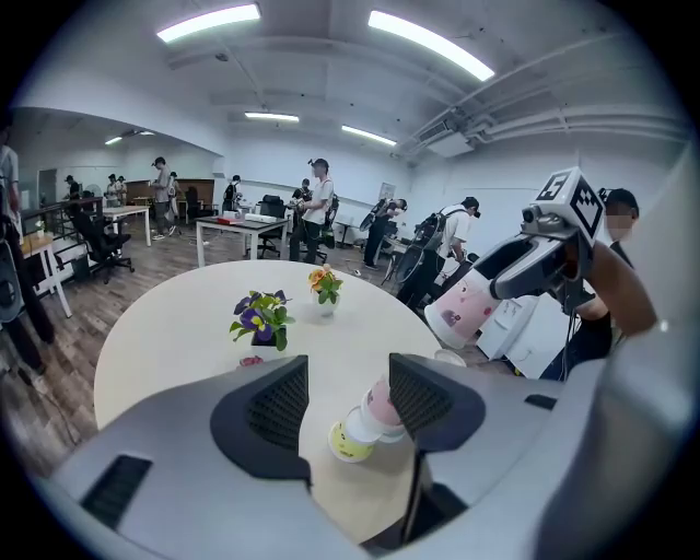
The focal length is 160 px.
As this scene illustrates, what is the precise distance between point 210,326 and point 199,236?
1.810 metres

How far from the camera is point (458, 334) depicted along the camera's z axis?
168 mm

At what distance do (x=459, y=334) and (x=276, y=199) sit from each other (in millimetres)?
3644

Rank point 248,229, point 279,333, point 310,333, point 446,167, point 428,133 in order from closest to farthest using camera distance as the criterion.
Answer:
1. point 279,333
2. point 310,333
3. point 248,229
4. point 428,133
5. point 446,167

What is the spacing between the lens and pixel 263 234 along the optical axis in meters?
2.682

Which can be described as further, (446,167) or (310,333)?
(446,167)

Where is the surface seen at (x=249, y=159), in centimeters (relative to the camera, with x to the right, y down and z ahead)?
(-285.2, -343.0, 377.7)

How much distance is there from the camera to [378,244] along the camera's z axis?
371.1 cm

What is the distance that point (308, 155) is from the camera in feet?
13.298

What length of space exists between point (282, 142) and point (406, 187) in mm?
3968

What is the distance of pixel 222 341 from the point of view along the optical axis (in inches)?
12.30

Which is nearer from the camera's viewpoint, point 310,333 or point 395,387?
point 395,387

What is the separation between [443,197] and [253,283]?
4066 millimetres

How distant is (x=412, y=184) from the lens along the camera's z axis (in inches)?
181.18

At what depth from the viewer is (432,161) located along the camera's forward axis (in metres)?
3.681

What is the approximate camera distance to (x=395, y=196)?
481.5cm

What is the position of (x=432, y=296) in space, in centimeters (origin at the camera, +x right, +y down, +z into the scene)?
(110.1, 26.1, 201.3)

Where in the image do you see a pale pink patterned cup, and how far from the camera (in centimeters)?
(469, 313), 15.8 centimeters
